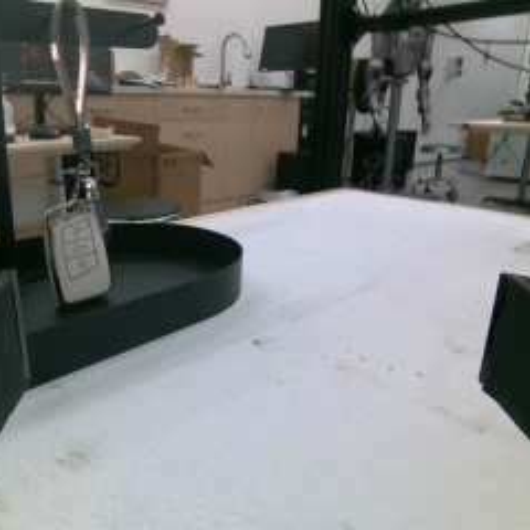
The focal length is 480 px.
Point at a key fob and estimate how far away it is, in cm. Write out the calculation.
Location: (76, 252)
Opposite edges: (66, 206), (85, 299)
Span in pixels = sqrt((85 - 66)^2 + (299 - 206)^2) = 95 px
Real span ≈ 6.3 cm
Depth = focal length * real span / span in pixels = 480 * 6.3 / 95 = 31.8 cm
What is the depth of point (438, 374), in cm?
25.2
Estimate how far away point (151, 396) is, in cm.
23.3
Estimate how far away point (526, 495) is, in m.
0.175
